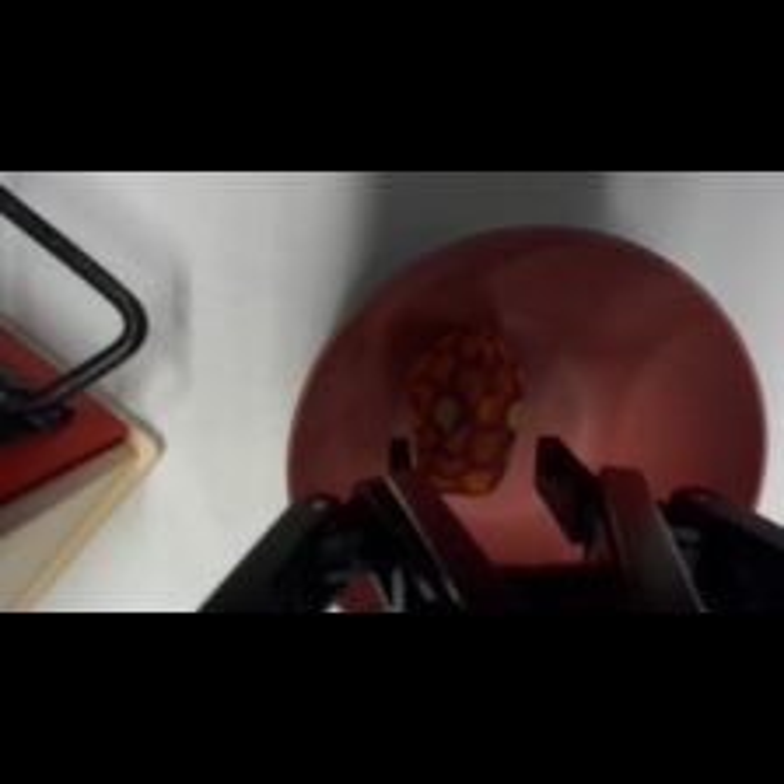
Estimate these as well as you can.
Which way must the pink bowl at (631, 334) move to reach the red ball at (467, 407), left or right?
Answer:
left
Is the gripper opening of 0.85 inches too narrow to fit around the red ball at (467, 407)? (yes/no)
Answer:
yes
